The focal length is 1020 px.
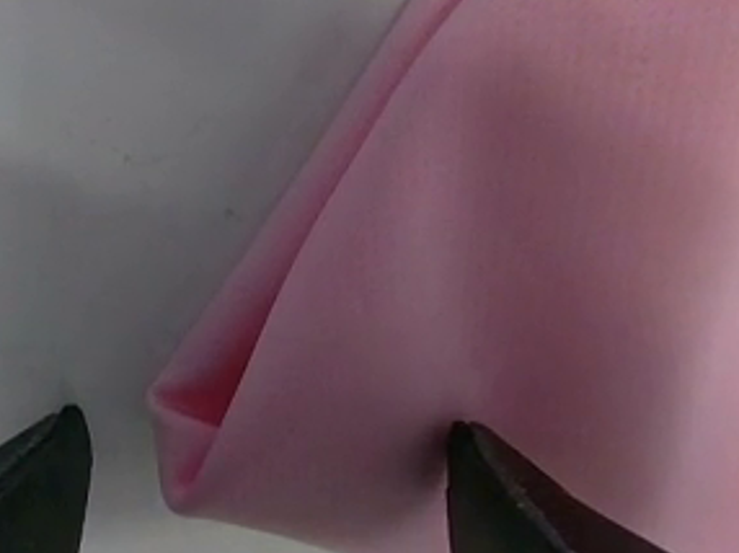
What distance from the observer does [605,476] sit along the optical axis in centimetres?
16.3

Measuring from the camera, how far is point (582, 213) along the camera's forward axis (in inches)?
5.46

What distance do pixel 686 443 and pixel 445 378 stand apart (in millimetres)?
47

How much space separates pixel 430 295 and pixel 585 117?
0.030 m

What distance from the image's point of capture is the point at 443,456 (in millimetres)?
151

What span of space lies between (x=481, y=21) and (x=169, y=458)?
2.93 inches

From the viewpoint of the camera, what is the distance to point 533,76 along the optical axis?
0.128 metres

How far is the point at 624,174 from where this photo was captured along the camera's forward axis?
0.451ft

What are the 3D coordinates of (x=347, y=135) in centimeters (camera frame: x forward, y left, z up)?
(12.9, 0.3, 1.8)

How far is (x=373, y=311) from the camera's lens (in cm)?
13.5

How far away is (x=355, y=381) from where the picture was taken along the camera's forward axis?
0.455ft

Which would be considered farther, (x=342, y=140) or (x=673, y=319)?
(x=673, y=319)

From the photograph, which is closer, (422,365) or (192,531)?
(422,365)

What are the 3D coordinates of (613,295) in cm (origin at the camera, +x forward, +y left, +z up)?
(14.6, -3.5, -0.3)

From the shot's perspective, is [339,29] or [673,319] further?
[673,319]

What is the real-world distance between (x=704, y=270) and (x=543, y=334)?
0.98 inches

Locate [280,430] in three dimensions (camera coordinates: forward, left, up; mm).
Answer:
(138, 12, -21)

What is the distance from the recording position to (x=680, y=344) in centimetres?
15.4

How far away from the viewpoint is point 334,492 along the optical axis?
0.147 meters

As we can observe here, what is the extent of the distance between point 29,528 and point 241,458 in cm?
3.2

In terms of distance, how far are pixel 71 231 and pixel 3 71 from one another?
0.075 feet
